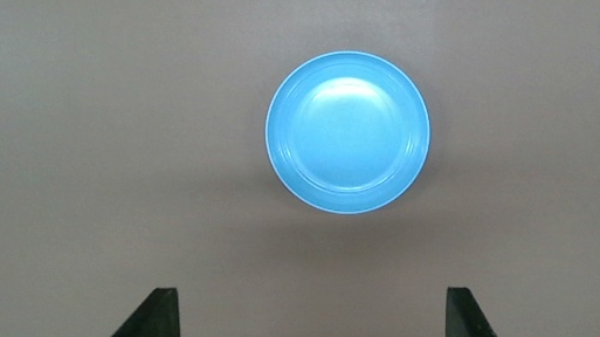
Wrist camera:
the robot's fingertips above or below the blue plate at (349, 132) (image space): Below.
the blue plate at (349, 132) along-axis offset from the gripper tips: 405 mm.
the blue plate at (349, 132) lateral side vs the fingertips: Right.
